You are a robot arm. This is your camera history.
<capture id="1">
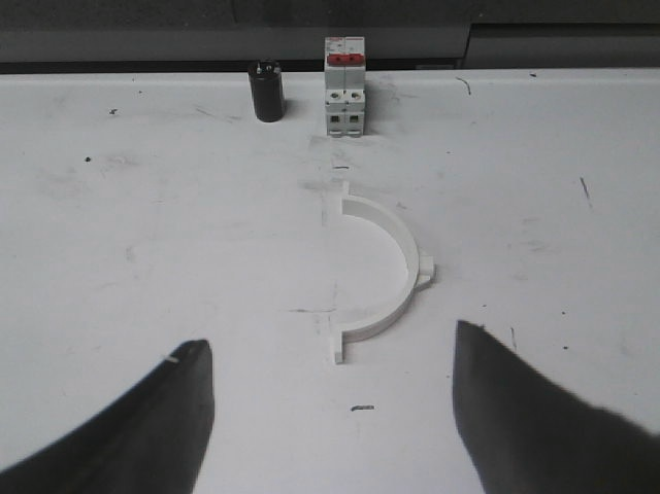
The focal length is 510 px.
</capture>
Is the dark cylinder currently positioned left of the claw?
yes

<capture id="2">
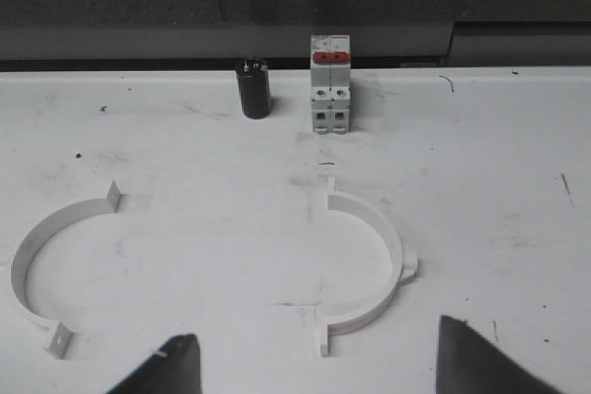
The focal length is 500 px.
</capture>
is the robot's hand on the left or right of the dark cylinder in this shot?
right

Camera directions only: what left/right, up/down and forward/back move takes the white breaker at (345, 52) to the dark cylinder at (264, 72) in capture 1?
left: 72 millimetres, down: 12 millimetres, forward: 16 millimetres

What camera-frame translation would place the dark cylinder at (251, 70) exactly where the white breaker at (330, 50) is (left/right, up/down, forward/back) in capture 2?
right: 71 millimetres, up: 12 millimetres, back: 19 millimetres

